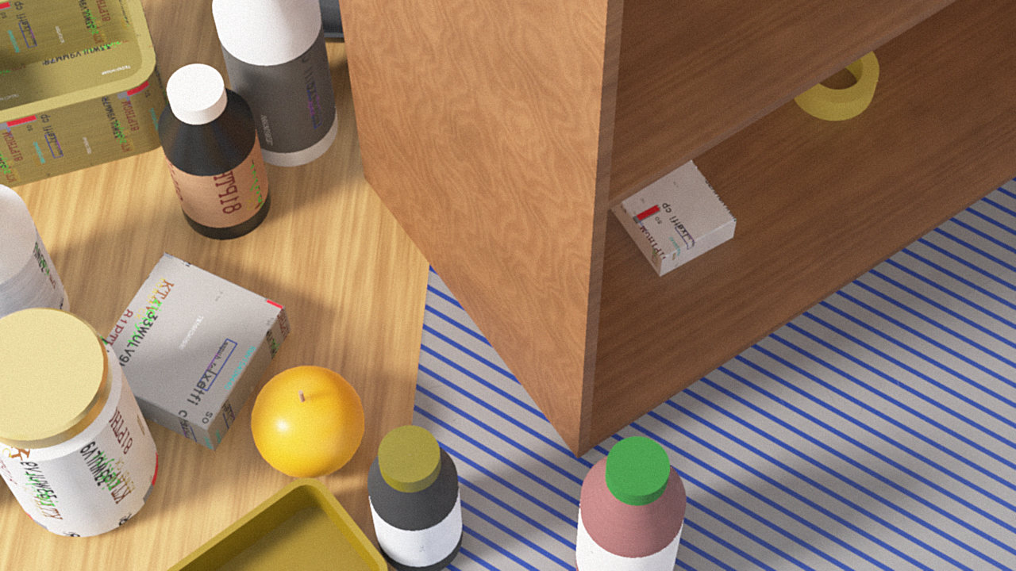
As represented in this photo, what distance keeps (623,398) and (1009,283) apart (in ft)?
0.777

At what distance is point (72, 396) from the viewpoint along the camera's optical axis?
2.943 ft

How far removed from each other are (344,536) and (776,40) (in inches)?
14.28

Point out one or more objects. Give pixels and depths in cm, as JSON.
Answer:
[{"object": "bottle", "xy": [631, 510], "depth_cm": 88.2}]

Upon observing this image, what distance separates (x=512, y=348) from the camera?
1.018m

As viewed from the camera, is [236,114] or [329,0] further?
[329,0]

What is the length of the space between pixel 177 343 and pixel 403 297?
0.133 m

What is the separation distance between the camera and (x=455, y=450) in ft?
3.361

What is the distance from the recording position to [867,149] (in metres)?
1.105

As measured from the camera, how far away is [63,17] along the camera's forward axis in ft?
3.665

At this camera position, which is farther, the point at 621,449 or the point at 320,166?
the point at 320,166

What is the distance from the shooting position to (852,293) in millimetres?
1069

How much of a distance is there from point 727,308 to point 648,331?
4.8 centimetres

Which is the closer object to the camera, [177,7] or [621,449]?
[621,449]

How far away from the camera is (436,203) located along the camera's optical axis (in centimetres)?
99.6

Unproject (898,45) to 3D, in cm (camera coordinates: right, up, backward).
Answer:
(23.9, 14.7, -114.0)

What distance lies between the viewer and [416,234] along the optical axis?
1070 mm

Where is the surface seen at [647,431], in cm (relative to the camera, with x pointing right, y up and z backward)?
(7.7, -8.0, -102.9)
